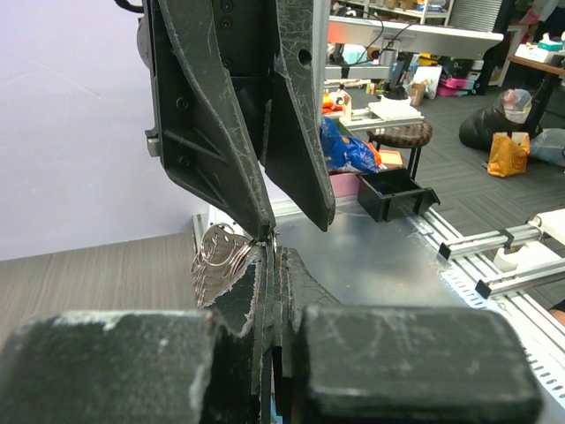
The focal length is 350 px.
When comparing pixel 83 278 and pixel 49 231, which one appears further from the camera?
pixel 49 231

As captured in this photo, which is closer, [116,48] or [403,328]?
[403,328]

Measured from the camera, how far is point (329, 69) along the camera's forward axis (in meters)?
0.825

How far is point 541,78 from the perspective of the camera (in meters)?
3.051

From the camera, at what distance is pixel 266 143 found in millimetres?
185

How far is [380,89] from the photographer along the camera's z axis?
52.76 inches

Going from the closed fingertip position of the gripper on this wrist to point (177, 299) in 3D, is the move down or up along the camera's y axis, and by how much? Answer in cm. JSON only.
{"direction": "down", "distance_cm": 14.0}

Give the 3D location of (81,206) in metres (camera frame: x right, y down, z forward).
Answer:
(-0.428, -0.016, 0.730)

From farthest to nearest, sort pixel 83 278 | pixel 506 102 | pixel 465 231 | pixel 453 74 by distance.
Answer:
pixel 453 74 > pixel 506 102 > pixel 465 231 > pixel 83 278

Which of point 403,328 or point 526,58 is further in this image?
point 526,58

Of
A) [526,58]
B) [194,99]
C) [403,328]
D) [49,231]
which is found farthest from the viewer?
[526,58]

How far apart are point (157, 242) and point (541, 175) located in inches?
122.73

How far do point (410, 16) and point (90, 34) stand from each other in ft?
15.497

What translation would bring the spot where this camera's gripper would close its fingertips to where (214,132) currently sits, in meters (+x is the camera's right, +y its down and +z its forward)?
(-0.027, -0.054, 0.003)

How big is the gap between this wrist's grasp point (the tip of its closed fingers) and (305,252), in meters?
0.600

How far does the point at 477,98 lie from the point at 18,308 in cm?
509.5

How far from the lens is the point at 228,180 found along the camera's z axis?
152 mm

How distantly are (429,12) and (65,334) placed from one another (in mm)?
5515

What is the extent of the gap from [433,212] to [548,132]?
108.86 inches

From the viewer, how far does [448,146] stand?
3192 mm

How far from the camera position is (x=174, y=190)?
776 mm

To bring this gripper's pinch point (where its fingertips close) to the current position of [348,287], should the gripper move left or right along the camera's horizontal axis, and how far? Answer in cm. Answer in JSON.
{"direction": "right", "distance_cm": 12.7}

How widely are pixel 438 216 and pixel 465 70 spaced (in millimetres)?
4407

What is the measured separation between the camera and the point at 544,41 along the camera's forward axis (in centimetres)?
235.4

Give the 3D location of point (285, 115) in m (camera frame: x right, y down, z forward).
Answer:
(0.001, -0.046, 0.161)

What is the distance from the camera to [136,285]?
0.664m

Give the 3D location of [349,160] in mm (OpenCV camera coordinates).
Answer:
(162, -132, 854)
